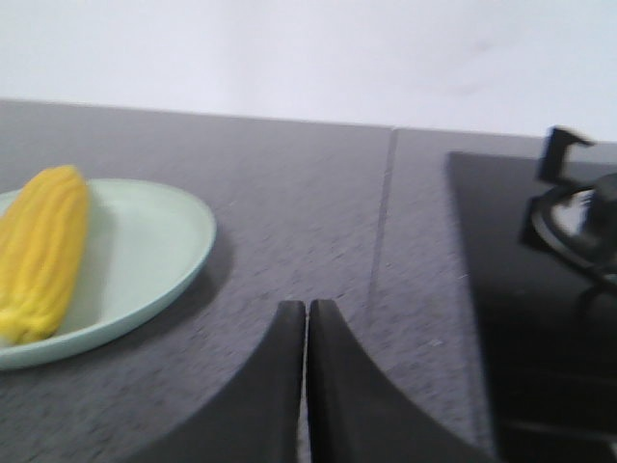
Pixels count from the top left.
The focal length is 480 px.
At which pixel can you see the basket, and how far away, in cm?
I don't see the basket anywhere in the frame.

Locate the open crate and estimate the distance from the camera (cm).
I can't tell, because I don't see any open crate.

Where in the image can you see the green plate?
[154, 241]

